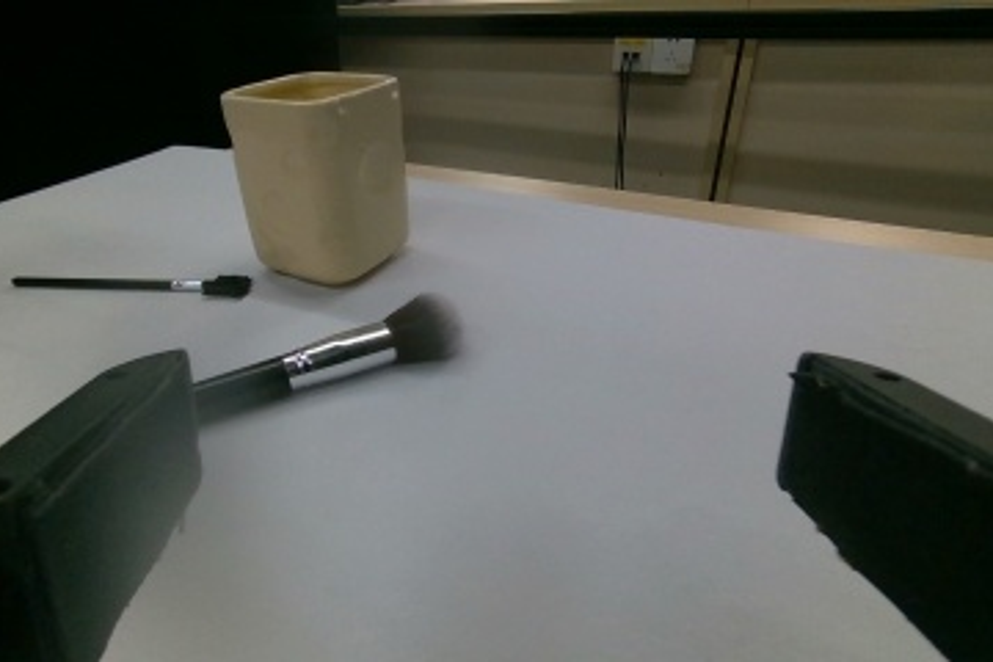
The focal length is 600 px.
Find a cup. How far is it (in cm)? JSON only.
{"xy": [313, 122], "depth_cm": 30.5}
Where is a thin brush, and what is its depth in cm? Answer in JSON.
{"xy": [417, 332], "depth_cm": 28.3}
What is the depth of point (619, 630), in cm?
17.0
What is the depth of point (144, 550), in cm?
7.5
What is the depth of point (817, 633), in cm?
16.5
